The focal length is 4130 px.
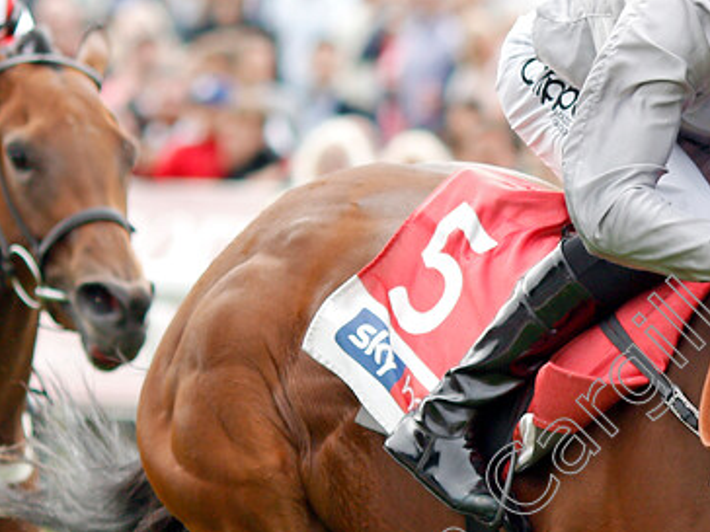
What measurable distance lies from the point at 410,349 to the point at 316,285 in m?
0.65

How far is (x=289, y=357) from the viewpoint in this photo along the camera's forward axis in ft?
28.5

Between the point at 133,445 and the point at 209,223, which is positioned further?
the point at 209,223

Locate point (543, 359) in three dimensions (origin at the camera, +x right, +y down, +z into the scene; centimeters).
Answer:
(35, 17, 768)

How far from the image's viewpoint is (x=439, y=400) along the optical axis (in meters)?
7.75

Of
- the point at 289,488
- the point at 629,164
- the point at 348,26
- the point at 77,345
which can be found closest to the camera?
the point at 629,164

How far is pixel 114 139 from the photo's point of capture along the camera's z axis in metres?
9.56

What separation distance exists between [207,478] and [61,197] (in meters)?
0.84

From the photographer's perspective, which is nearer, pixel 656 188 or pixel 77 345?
pixel 656 188

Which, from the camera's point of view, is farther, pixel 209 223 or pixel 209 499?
pixel 209 223

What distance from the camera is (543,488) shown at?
294 inches

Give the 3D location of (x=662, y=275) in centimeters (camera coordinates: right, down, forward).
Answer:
(55, 2, 734)

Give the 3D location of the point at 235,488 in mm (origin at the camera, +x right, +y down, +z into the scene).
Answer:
(-252, 467, 8687)

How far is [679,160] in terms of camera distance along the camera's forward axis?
24.0 ft

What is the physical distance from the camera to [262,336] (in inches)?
345

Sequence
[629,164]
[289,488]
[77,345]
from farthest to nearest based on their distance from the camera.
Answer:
[77,345], [289,488], [629,164]

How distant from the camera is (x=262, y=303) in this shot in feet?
29.0

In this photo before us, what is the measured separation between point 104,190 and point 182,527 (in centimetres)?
88

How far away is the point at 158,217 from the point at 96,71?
950 centimetres

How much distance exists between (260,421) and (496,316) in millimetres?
1084

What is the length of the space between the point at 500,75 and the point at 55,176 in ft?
4.19

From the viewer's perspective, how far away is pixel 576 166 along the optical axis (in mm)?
6933

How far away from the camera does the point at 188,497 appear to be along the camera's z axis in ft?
29.3
